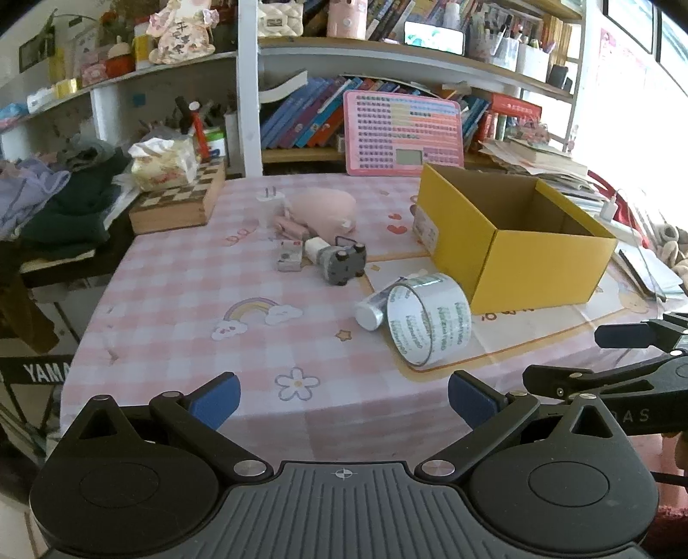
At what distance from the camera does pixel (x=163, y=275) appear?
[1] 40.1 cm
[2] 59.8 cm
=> 1
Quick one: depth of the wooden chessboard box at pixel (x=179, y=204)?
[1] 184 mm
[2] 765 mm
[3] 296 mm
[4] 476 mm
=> 4
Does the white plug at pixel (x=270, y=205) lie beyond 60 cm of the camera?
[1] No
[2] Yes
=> 1
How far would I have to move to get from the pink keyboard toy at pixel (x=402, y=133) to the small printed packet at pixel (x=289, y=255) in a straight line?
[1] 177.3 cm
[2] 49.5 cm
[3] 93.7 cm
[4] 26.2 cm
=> 2
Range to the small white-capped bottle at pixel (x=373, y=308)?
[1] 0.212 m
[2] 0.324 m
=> 2
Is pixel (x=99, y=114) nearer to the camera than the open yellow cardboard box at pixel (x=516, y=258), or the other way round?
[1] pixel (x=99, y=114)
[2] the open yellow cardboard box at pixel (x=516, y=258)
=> 2
